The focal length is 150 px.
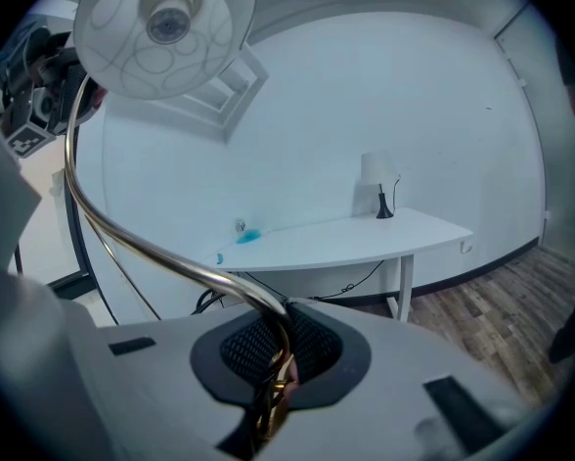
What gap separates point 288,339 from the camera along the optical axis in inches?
3.48

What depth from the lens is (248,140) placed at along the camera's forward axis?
1.013 metres

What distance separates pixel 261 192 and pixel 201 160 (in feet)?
1.595

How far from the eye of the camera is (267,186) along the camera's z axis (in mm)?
1068

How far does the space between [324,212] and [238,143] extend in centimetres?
87.5

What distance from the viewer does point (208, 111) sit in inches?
35.35

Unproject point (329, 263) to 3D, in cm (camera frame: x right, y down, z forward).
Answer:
(12.9, 10.4, 44.6)

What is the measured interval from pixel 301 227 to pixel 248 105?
106.2cm

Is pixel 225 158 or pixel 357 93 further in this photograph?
pixel 225 158

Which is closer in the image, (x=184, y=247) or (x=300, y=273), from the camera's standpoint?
(x=184, y=247)

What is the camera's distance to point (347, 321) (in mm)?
70

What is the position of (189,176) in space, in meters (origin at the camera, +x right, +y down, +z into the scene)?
(-0.587, -0.317, 0.746)

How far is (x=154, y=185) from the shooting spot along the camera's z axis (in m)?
0.551

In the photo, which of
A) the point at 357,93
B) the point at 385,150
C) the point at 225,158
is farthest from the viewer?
the point at 225,158

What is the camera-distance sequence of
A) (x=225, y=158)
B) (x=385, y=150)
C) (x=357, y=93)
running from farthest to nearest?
(x=225, y=158)
(x=357, y=93)
(x=385, y=150)

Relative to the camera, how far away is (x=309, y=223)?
1.051 metres

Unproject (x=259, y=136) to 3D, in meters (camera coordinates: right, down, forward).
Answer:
(-0.210, -0.709, 0.981)

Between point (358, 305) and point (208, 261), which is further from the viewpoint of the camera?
point (358, 305)

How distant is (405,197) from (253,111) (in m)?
1.270

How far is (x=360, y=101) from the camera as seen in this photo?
0.718 m

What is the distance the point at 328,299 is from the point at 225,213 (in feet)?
3.463

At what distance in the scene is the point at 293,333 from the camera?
3.52 inches

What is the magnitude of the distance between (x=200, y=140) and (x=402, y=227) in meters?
1.287
